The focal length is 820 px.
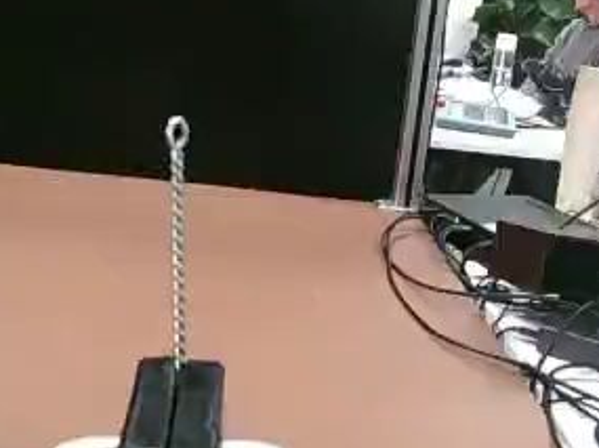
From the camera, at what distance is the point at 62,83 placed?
132.1 cm

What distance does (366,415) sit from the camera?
0.747 m

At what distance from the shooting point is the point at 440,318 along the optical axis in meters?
0.970

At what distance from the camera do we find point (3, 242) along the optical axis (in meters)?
1.026

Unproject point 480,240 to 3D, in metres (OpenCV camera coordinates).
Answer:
(0.247, 0.020, 1.159)

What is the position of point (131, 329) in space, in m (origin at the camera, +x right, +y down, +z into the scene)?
(-0.174, 0.107, 0.845)

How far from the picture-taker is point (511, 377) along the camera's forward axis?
85.7 cm

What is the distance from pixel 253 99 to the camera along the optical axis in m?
1.336

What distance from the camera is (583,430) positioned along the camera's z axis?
2.535 ft

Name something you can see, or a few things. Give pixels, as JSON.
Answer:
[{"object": "test tube brush", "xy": [179, 245]}]

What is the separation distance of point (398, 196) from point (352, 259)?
0.290 m

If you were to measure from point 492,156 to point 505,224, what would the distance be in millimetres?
1054

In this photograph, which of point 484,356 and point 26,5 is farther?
point 26,5

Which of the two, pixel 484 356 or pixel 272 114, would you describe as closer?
pixel 484 356

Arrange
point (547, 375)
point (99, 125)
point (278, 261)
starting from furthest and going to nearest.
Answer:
point (99, 125), point (278, 261), point (547, 375)

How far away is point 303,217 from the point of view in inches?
50.28

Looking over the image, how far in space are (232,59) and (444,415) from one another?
0.742 meters

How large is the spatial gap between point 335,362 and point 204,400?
2.309 ft
